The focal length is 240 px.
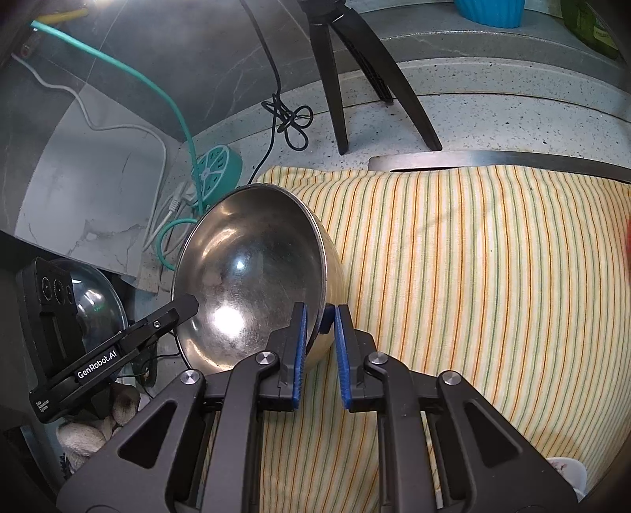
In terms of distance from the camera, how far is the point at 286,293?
17.1cm

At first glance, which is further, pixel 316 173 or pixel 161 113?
pixel 161 113

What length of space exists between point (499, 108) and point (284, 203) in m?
0.265

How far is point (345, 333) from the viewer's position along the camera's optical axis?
0.310 ft

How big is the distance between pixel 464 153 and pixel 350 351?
217mm

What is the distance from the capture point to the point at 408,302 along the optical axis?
16.0 cm

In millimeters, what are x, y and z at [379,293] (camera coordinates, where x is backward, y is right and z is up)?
(-172, 45, -31)

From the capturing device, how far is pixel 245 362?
74mm

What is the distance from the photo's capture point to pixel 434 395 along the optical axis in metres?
0.063

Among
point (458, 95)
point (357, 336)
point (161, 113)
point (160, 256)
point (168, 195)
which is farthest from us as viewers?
point (168, 195)

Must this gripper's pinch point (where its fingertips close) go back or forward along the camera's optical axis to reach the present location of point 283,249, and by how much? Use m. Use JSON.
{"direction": "forward", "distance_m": 0.048}

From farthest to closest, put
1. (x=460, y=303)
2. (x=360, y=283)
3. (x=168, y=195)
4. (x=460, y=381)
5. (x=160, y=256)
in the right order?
(x=168, y=195), (x=160, y=256), (x=360, y=283), (x=460, y=303), (x=460, y=381)

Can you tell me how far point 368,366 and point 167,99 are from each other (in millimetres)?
306

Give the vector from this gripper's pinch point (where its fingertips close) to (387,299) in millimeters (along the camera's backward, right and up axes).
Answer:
(-38, 49, 2)

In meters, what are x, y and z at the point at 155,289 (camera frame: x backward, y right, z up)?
(-0.387, -0.307, -0.071)

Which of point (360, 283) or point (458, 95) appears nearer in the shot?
point (360, 283)

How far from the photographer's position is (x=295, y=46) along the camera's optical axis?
8.25 inches

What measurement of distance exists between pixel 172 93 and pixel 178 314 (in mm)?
351

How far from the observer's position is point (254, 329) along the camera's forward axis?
17.2 centimetres

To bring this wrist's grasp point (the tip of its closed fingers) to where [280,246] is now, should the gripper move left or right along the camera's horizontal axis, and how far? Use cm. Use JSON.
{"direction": "left", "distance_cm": 2.8}

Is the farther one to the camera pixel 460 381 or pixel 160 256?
pixel 160 256

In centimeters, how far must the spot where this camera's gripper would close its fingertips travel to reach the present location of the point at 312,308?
2.4

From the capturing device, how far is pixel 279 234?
180 millimetres

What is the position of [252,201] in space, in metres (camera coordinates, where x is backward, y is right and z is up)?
(-0.179, -0.049, 0.038)

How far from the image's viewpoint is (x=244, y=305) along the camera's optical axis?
7.15 inches

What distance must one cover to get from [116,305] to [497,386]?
2.109 ft

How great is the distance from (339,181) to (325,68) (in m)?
0.108
